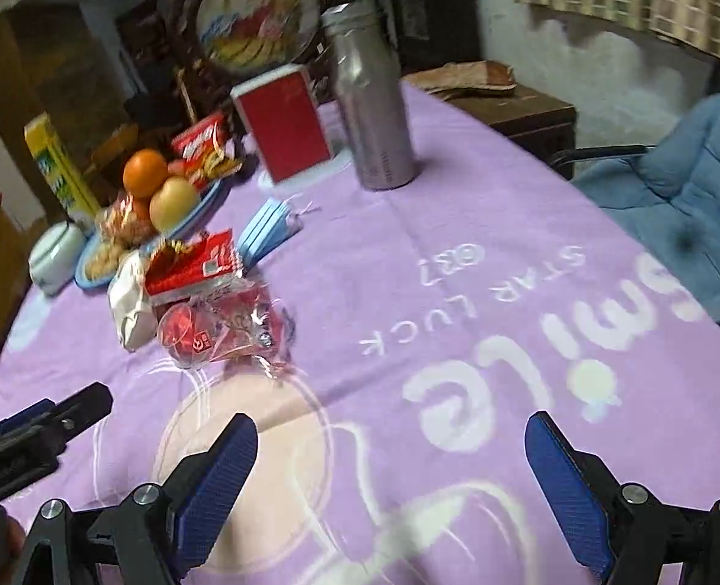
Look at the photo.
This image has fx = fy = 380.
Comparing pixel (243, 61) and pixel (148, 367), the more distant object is pixel (243, 61).
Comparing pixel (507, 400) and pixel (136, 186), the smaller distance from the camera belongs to pixel (507, 400).
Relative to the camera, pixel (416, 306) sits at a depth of 11.3in.
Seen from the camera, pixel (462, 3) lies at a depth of 50.3in.
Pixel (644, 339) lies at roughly 7.9in from the camera.
